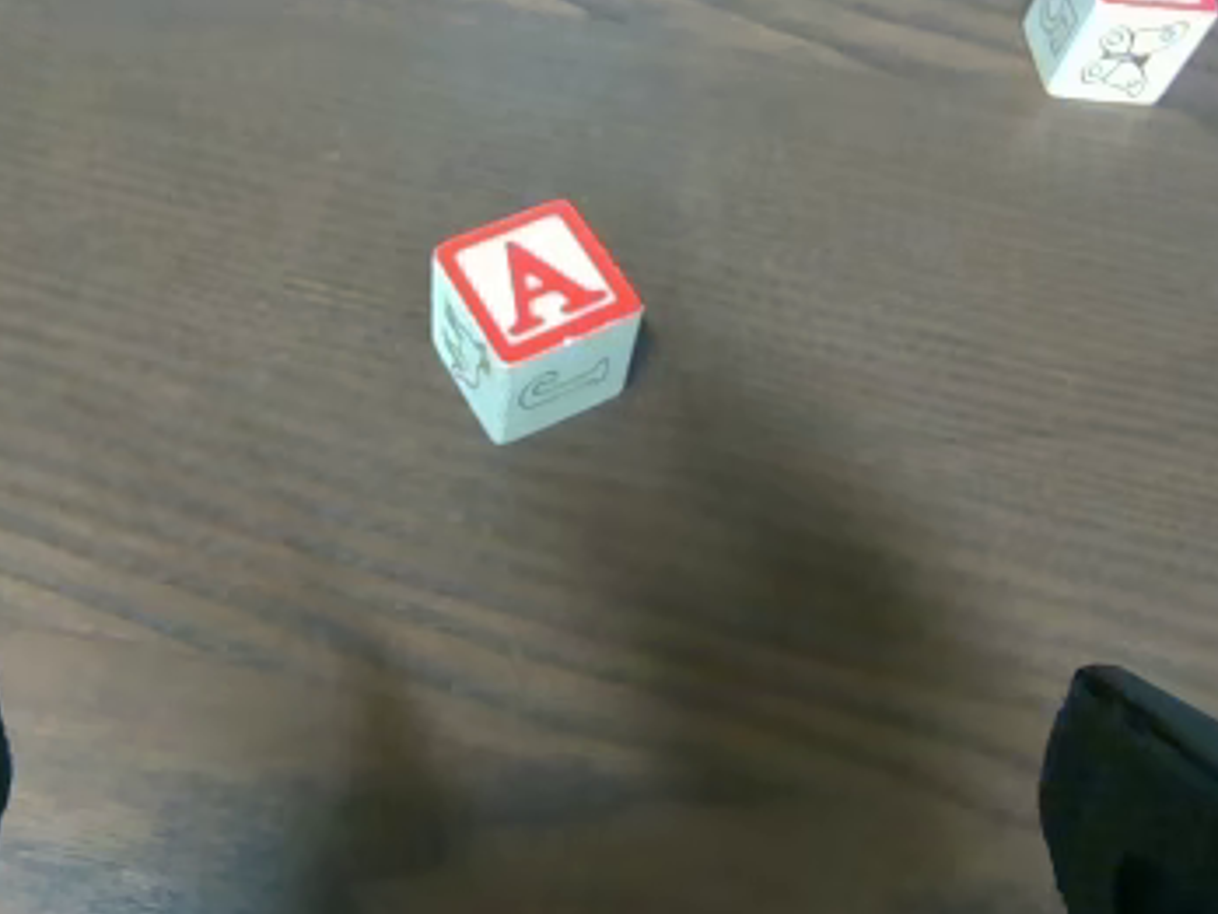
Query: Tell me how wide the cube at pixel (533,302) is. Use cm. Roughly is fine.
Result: Looks like 4 cm.
